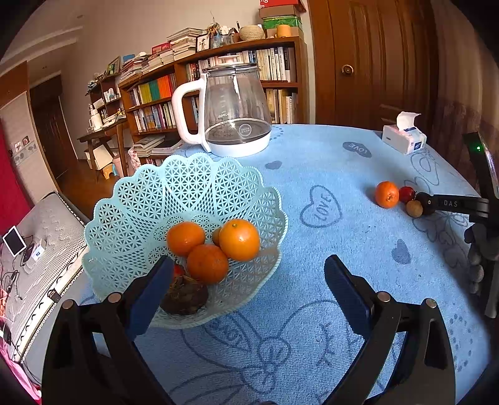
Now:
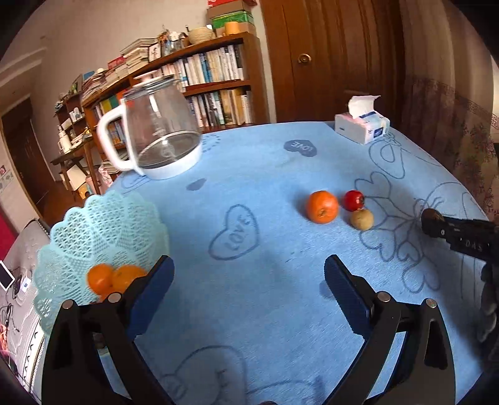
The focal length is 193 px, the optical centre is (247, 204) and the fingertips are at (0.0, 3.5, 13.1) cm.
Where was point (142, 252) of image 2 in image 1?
[228, 217]
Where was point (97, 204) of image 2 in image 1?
[177, 165]
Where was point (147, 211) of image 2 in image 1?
[244, 176]
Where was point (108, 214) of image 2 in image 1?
[189, 176]
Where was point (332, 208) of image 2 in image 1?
[396, 195]
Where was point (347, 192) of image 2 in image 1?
[402, 188]
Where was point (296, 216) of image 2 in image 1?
[366, 200]
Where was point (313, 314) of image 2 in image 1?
[390, 273]
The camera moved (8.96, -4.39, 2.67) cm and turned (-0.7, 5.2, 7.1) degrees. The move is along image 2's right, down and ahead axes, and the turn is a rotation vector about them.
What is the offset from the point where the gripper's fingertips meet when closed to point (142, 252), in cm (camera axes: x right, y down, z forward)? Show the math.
In image 1: (228, 217)
Lens distortion: too large to triangulate
Depth ≈ 20.8 cm
Right of the camera ≈ -13.2 cm
Down from the camera ≈ 6.1 cm
From the fingertips = (right, down, depth) - fingertips = (-13.2, 6.1, 20.8) - (0.0, 3.5, 13.1) = (-13.2, 2.6, 7.7) cm
Would closing now pinch that exact spot? no
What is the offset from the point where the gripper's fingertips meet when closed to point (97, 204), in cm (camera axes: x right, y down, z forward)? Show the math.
In image 1: (177, 165)
Lens distortion: too large to triangulate
Depth ≈ 21.3 cm
Right of the camera ≈ -21.5 cm
Down from the camera ≈ 0.1 cm
From the fingertips = (right, down, depth) - fingertips = (-21.5, 0.1, 21.3) - (0.0, 3.5, 13.1) = (-21.5, -3.4, 8.2) cm
Would closing now pinch that exact spot? no
